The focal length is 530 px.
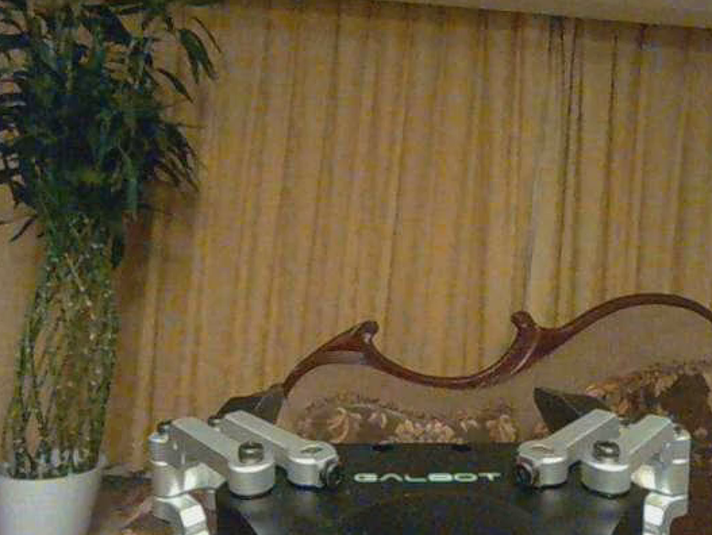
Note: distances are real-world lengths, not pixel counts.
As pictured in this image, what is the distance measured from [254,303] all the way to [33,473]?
3.460ft

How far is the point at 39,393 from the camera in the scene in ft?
6.111

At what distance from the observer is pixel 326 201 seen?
2.462 metres

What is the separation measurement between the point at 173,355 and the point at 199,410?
0.899 ft

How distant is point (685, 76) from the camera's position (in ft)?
7.958

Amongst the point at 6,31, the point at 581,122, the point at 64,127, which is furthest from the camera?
the point at 581,122

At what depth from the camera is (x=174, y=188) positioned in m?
2.478

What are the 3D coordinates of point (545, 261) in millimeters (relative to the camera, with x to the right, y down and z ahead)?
(868, -28, 2400)

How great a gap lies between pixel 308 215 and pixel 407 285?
1.826 ft

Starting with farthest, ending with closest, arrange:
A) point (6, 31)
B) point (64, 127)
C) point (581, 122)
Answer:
1. point (581, 122)
2. point (6, 31)
3. point (64, 127)

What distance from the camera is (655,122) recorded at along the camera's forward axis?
242.3 cm

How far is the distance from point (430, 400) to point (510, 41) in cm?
169.8

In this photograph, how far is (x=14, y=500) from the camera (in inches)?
66.75

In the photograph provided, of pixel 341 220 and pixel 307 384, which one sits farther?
pixel 341 220

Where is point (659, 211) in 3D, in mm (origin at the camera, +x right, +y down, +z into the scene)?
(1422, -263, 2412)

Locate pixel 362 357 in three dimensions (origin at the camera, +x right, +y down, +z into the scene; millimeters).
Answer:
(26, 324, 1914)

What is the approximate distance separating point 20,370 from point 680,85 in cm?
294.6

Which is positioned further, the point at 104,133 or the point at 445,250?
the point at 445,250

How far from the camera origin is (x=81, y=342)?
6.199ft

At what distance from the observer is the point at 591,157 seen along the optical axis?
242.3 centimetres

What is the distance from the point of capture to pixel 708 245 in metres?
2.391

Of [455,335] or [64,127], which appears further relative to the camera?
[455,335]

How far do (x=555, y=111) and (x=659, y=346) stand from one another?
1197mm
